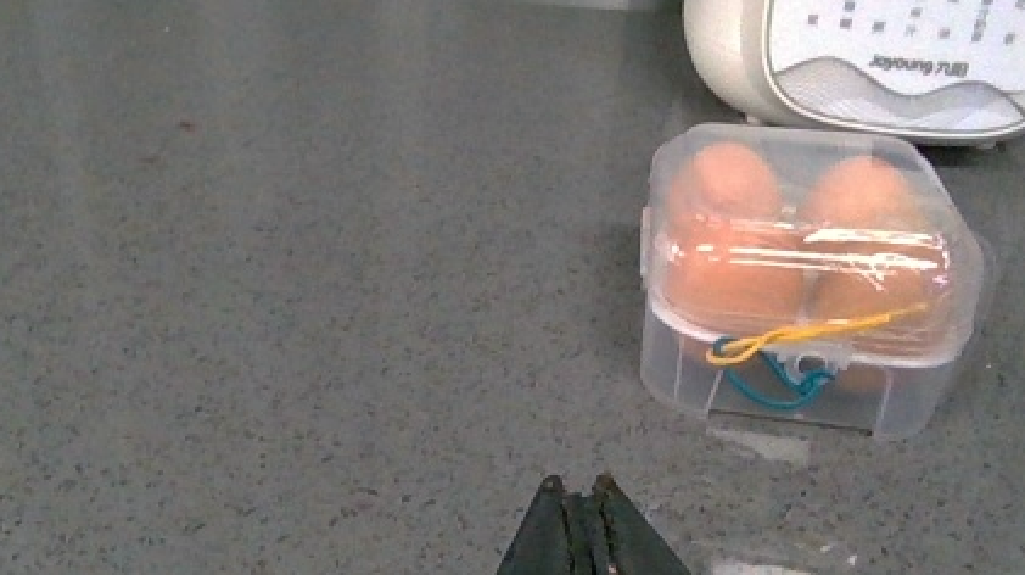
Prompt: Is a finger opening of 2 inches wide enough for the box at (809, 257)?
Response: No

Prompt: To be horizontally centred in the wrist-camera photo, does the box at (809, 257) need to move right or left?
Response: Left

